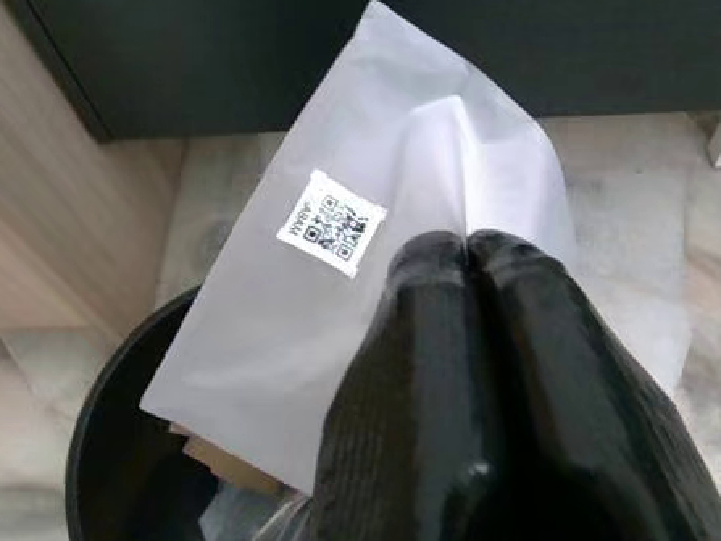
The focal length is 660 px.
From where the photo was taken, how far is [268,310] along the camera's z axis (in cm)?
11.5

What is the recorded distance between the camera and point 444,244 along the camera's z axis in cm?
8.8

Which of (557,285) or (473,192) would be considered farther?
(473,192)

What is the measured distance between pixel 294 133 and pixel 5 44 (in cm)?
57.7

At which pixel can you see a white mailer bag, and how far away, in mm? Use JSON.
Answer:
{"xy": [371, 268], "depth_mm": 115}

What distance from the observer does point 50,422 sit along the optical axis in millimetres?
817

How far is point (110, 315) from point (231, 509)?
266 millimetres

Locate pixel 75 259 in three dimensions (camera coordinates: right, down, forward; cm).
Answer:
(-29.8, -1.3, 69.0)

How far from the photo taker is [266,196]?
0.119 m

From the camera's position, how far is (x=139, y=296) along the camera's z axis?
838mm

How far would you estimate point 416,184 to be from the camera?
119 millimetres

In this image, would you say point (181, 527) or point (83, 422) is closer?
point (83, 422)

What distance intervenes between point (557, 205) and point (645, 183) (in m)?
0.845

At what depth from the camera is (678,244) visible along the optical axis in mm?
841

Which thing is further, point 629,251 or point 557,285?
point 629,251

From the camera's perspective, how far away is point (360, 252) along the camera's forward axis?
116mm

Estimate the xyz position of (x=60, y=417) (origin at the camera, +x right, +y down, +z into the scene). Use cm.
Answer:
(-36.8, 17.8, 81.8)
